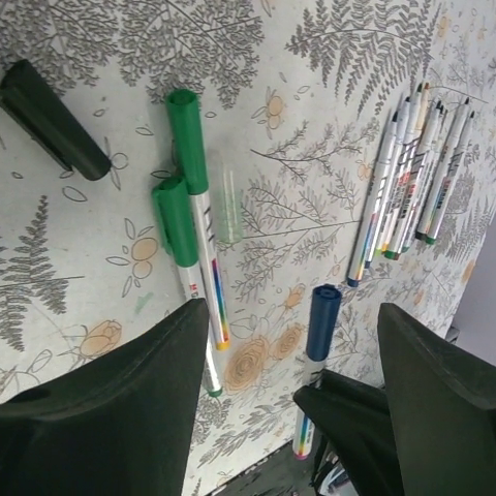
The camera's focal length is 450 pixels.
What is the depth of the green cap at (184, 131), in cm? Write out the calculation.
Real span ≈ 4.2 cm
Edge pixels: (180, 89), (192, 193)
Apparent span = √((192 - 180)² + (193 - 89)²) = 105 px
Distance = focal length · real span / apparent span = 450 · 4.2 / 105 = 18.0 cm
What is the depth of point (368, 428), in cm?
19.8
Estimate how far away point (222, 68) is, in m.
0.188
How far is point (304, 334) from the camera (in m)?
0.337
